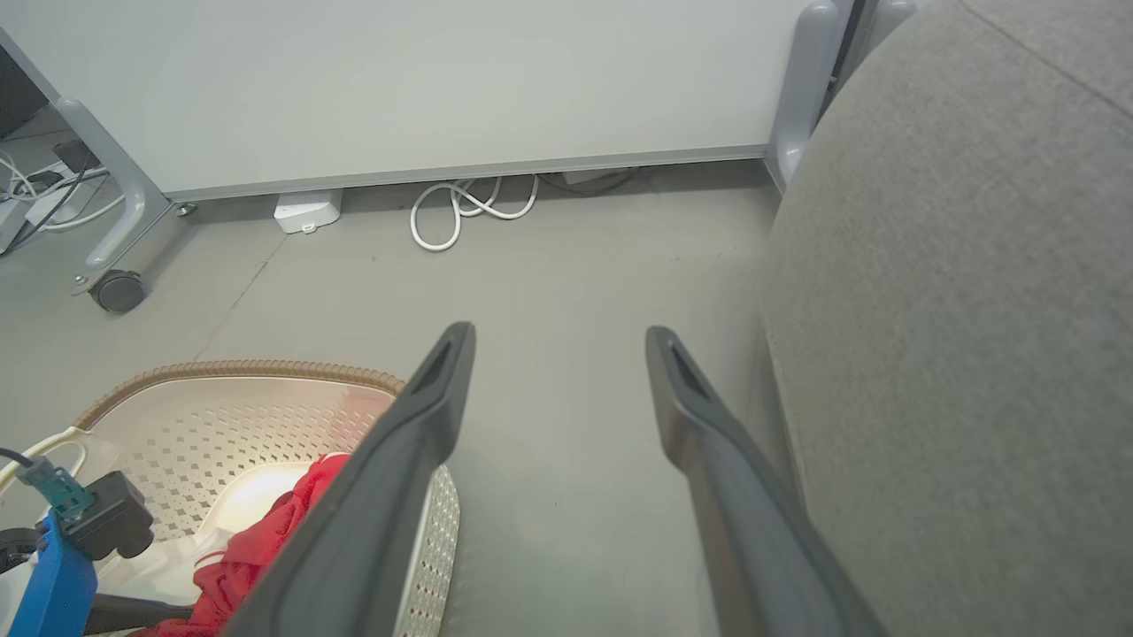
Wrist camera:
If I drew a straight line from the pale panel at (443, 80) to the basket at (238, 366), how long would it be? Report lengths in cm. 39.2
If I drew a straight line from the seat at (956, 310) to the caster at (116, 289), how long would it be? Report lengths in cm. 91.1
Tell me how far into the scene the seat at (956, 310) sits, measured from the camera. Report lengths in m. 0.141
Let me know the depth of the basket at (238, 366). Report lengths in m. 0.324
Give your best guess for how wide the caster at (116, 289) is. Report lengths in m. 0.067
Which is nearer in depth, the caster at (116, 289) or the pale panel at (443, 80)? pale panel
